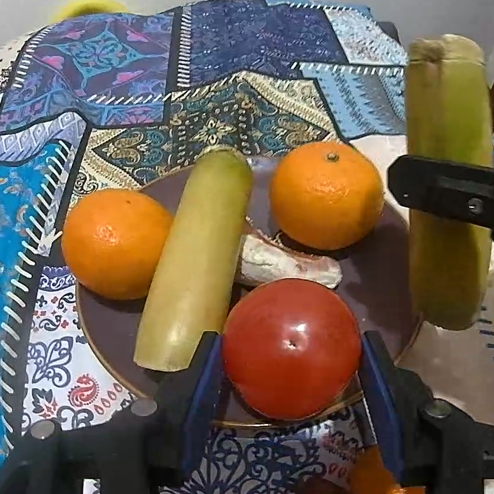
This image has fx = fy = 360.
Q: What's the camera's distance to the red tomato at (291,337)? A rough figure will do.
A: 10 centimeters.
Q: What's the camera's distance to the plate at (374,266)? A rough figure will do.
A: 20 centimeters.
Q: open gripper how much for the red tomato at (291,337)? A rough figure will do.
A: 4 centimeters.
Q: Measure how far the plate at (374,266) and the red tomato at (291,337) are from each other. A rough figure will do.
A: 12 centimeters.
